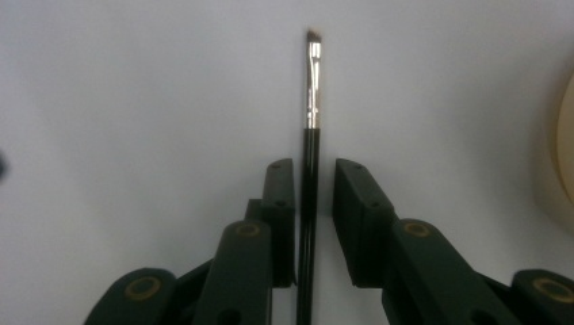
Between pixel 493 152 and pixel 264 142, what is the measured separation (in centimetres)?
9.0

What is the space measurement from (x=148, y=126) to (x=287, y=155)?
5.5cm

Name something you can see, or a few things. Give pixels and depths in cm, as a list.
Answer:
- thin black silver-ferruled brush [310, 102]: 11.4 cm

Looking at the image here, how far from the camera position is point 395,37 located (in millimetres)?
112

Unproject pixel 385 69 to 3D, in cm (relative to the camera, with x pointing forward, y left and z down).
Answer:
(11.3, -3.8, -3.6)

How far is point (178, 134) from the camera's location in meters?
0.115

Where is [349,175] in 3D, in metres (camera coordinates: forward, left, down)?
(0.084, -0.018, 0.004)

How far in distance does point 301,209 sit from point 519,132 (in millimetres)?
91

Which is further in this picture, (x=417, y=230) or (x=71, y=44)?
(x=71, y=44)

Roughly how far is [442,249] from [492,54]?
9.2 centimetres

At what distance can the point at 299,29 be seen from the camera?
0.112 m

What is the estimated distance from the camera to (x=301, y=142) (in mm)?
115

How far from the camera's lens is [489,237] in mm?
117

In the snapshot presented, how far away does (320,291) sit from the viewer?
11.9 centimetres

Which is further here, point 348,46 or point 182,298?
point 348,46

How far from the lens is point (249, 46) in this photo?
11.2 centimetres

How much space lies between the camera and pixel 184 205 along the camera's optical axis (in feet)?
0.381
